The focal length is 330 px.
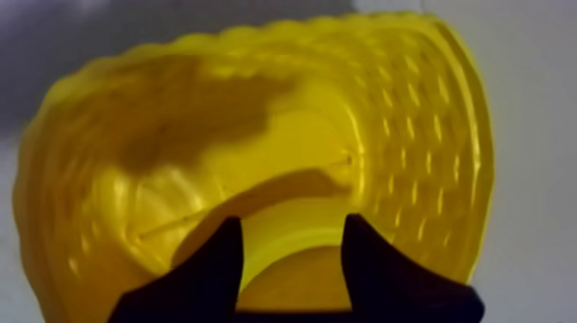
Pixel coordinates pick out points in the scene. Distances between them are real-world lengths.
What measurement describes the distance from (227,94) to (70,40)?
108 mm

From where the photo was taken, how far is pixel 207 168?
20.5cm

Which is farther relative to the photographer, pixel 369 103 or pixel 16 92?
pixel 369 103

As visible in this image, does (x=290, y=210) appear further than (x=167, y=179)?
Yes

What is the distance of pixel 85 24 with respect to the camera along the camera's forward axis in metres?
0.16

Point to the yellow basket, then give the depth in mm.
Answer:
(428, 172), 205 mm

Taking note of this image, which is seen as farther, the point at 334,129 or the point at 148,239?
the point at 334,129

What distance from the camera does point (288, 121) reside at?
22.1cm

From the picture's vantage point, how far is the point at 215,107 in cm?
19.8

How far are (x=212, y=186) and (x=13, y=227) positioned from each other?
0.464 ft

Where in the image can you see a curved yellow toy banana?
(296, 246)

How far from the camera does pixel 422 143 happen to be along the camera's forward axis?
0.658 ft

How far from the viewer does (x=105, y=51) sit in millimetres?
173

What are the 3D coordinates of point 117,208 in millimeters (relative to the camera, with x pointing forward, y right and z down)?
(183, -105, 27)

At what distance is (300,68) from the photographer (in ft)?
0.65

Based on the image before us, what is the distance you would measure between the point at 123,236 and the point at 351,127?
0.17m

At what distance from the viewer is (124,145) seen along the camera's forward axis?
17.9 cm

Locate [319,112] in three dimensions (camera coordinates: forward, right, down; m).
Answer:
(0.225, 0.021, -0.035)
